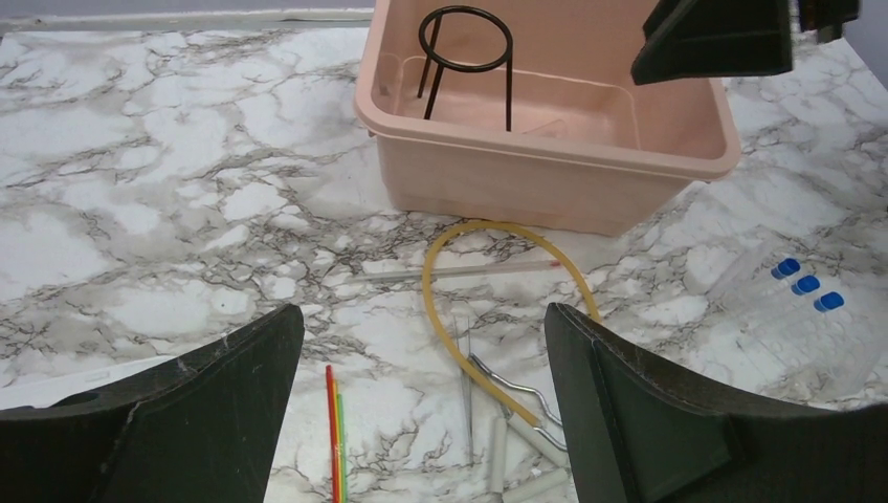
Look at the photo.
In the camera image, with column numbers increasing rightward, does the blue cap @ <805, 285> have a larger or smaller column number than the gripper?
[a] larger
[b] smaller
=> a
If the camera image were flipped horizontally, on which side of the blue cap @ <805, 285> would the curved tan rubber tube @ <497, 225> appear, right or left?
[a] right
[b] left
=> a
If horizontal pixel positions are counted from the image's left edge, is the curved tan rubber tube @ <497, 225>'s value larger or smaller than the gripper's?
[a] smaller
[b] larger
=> b
